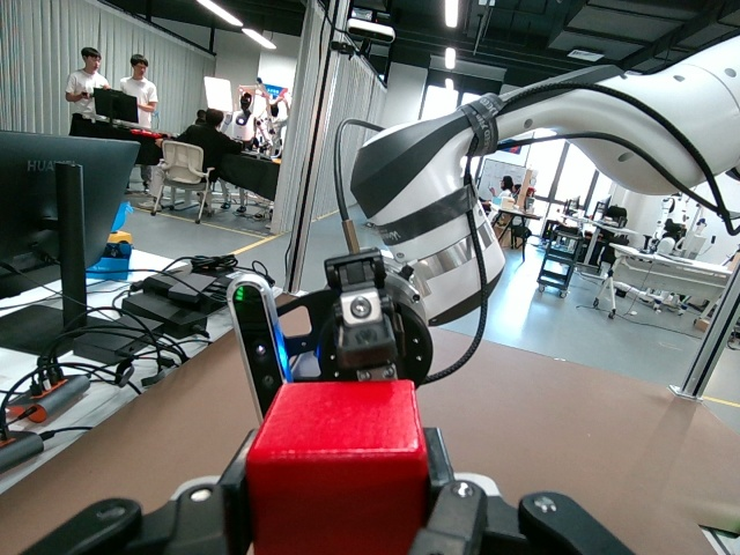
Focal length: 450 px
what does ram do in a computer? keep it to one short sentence it temporarily holds the data and programs the computer is using right now.
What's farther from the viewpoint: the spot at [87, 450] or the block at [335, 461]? spot at [87, 450]
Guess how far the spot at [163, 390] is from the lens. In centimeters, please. 78.6
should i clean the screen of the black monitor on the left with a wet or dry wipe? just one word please dry
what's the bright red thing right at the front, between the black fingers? it's a red block being held by the gripper.
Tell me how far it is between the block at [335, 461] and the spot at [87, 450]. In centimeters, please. 65.4
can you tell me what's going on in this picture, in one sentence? a gripper holds a red block over a brown table in a robotics lab, with a white robot arm nearby and people working in the background.
